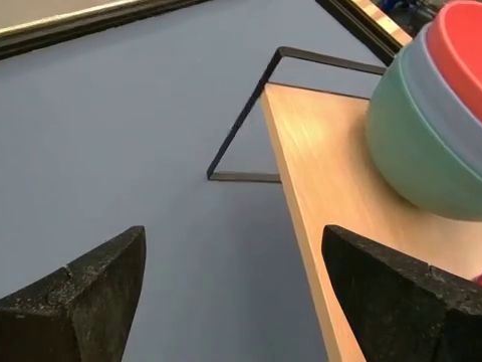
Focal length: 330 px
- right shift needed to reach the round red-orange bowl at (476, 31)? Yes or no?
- Yes.
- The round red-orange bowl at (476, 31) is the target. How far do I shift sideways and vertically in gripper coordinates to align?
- Shift 18.1 cm right and 7.9 cm up.
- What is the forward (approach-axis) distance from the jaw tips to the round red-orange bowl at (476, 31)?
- 15.5 cm.
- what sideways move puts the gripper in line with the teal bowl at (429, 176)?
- Probably 13.3 cm right.
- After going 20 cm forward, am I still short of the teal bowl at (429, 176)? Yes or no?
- No.
